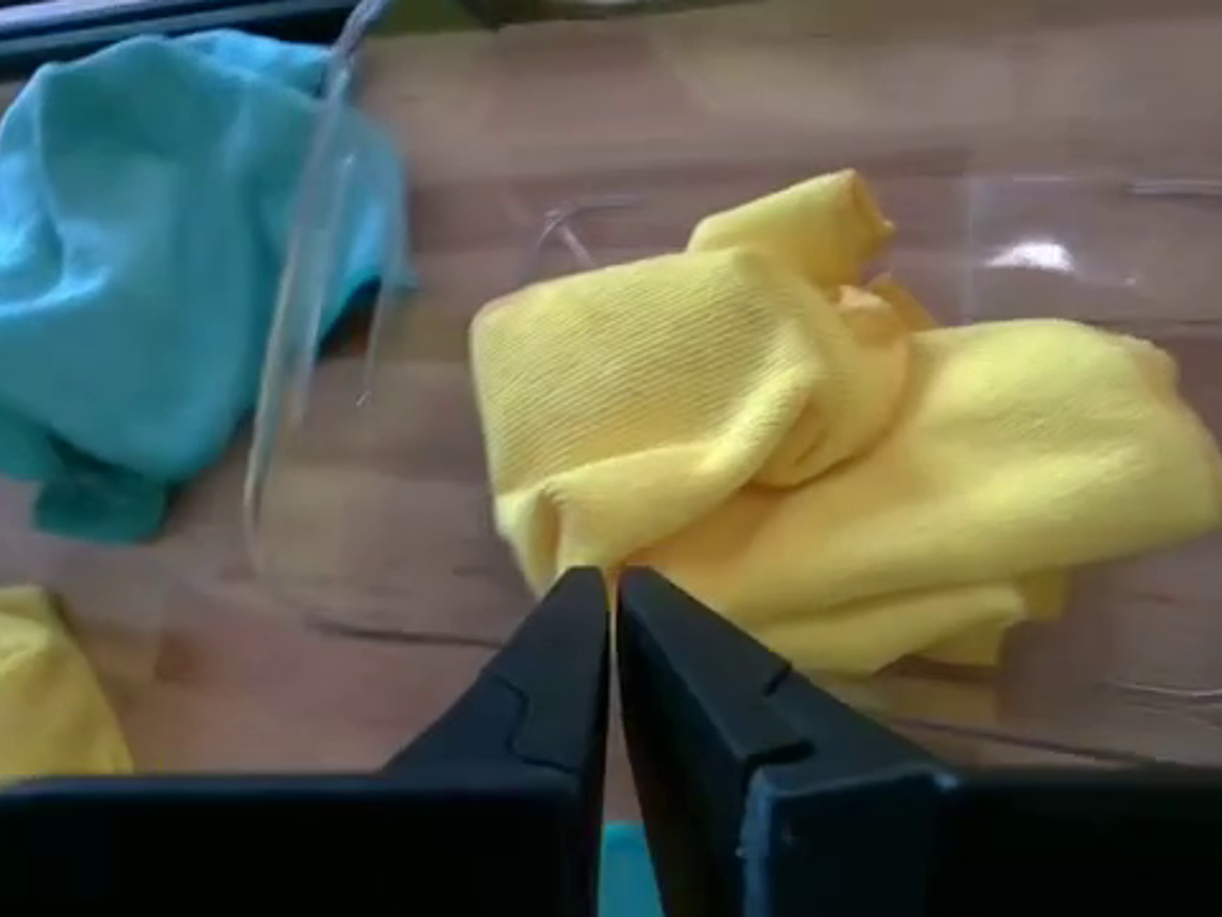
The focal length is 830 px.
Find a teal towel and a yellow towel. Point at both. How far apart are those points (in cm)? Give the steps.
Teal towel: pixel (85, 322), depth: about 29.5 cm
Yellow towel: pixel (861, 467), depth: about 20.9 cm
Difference in the image plane: about 25.0 cm
Depth difference = 29.5 - 20.9 = 8.6 cm
Straight-line distance = sqrt(difference in the image plane^2 + depth difference^2) = sqrt(25.0^2 + 8.6^2) = 26.4 cm
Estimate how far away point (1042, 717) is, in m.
0.224
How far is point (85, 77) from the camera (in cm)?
32.2
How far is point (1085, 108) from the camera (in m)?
0.251
